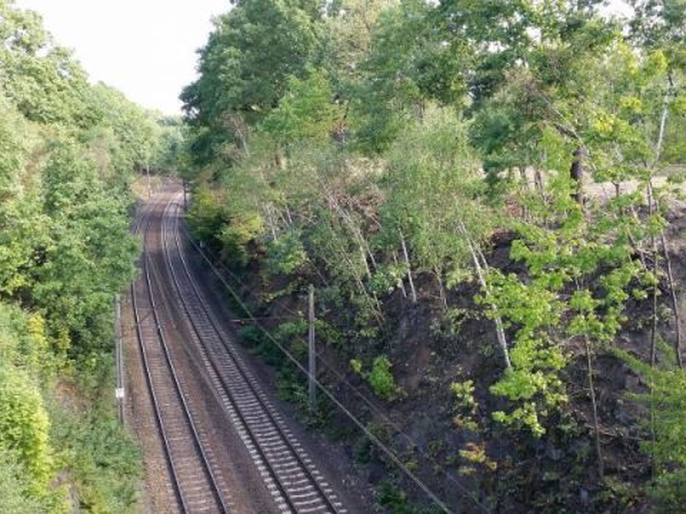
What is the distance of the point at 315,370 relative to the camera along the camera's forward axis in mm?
28718

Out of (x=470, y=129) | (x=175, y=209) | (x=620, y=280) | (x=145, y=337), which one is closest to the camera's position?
(x=620, y=280)

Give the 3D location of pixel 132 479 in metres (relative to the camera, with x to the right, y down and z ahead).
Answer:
(-7.38, 7.79, 22.13)

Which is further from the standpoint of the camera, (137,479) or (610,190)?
(610,190)

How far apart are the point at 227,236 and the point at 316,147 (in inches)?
589

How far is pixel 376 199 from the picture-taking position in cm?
2736

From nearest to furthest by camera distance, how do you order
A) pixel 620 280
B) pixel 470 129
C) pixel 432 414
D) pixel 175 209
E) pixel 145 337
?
pixel 620 280 < pixel 470 129 < pixel 432 414 < pixel 145 337 < pixel 175 209

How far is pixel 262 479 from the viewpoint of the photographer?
22322 mm

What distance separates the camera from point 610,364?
17.7 metres

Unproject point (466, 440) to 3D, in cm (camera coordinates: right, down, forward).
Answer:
(397, 589, 1995)

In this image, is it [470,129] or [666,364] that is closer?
[666,364]

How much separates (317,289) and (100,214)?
10.6 meters

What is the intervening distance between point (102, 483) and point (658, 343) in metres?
17.0

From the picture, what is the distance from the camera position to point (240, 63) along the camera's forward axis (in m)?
36.1

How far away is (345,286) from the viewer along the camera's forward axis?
1180 inches

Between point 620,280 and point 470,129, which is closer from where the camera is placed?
point 620,280

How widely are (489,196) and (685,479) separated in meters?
9.14

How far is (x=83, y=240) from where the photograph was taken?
86.7 ft

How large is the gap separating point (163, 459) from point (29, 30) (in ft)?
84.3

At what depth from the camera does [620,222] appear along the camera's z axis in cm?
1213

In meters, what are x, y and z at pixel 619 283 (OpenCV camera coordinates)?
(5.65, 0.54, 12.61)

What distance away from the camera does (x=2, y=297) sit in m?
25.3

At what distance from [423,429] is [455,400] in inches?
63.3
